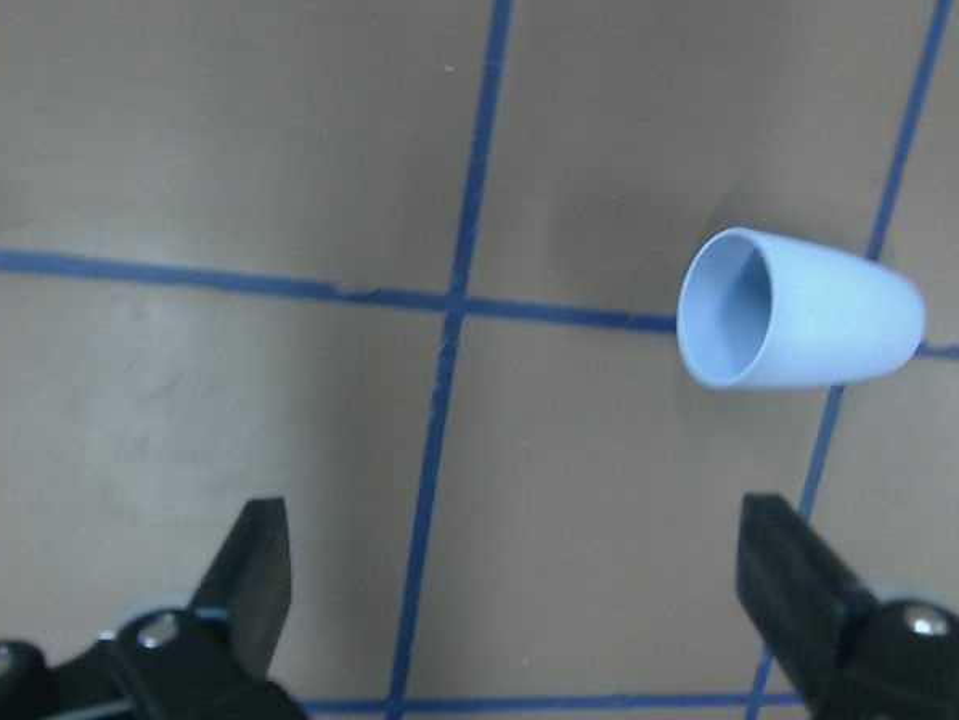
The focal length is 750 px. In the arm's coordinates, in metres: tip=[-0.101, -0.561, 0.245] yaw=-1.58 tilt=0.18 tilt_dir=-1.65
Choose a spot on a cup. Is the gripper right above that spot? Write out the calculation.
Cup: pixel (778, 310)
Going straight down, the gripper lands at: (408, 307)
Offset right in the picture ≈ 0.165 m
Offset up in the picture ≈ 0.004 m
Picture right, in the arm's axes = (cos(yaw), sin(yaw)) = (cos(-1.58), sin(-1.58)) = (-0.009, -1.000)
Picture up, in the arm's axes = (-sin(yaw), cos(yaw)) = (1.000, -0.009)
Move = offset right × picture right + offset up × picture up = 0.165 × (-0.009, -1.000) + 0.004 × (1.000, -0.009) = (0.003, -0.165) m
Goal = tip + move = (-0.101, -0.561) + (0.003, -0.165) = (-0.098, -0.726) m
Distance to move = √(0.003² + (-0.165)²) = 0.165 m
Lined up (within 0.02 m)? 0.165 ≥ 0.02, so no
